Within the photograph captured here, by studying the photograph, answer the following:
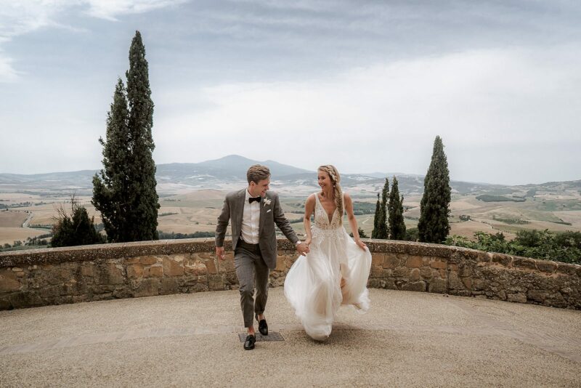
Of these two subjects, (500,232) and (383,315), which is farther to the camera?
(500,232)

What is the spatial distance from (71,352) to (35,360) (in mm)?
313

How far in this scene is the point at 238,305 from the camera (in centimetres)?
575

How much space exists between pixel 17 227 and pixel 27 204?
17.2 m

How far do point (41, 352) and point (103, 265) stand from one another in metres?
2.19

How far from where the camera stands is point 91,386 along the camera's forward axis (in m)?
3.18

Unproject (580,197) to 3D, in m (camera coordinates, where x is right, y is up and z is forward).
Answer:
(24.32, -0.27, 32.88)

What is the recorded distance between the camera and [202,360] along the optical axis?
3.69m

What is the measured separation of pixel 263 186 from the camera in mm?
4348

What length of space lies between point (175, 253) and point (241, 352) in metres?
2.92

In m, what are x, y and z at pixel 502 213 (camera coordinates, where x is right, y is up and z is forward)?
(19.40, -1.82, 35.81)

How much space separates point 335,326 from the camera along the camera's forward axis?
16.0 ft

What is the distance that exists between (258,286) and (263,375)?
4.37 feet

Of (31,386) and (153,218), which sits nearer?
(31,386)

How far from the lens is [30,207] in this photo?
3200 cm

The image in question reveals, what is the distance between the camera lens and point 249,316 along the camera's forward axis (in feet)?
13.7

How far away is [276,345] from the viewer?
415cm

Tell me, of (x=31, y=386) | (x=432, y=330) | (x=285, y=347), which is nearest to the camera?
(x=31, y=386)

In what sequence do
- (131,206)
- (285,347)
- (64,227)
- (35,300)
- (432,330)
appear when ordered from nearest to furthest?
(285,347), (432,330), (35,300), (64,227), (131,206)

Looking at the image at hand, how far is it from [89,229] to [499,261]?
855 cm

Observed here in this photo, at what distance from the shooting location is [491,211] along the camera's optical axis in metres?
38.9

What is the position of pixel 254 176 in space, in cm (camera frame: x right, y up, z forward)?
(-39, 19, 429)

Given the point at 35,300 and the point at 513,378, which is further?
the point at 35,300
